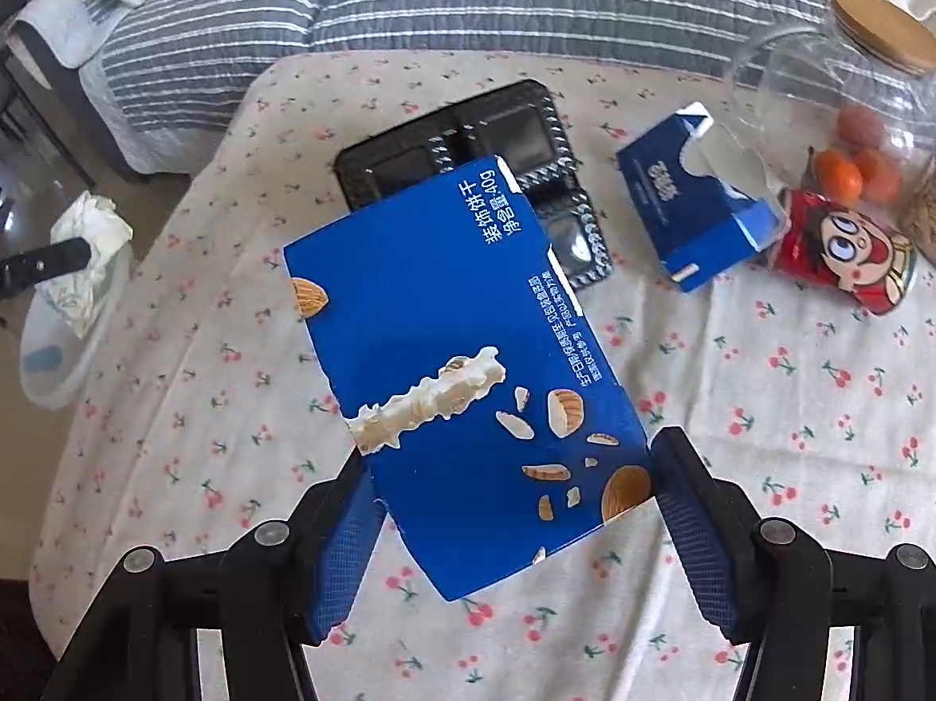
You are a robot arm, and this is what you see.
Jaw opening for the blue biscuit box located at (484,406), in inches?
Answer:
2.2 in.
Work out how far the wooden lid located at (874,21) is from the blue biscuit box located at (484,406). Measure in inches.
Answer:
11.8 in.
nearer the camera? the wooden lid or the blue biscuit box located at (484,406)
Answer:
The blue biscuit box.
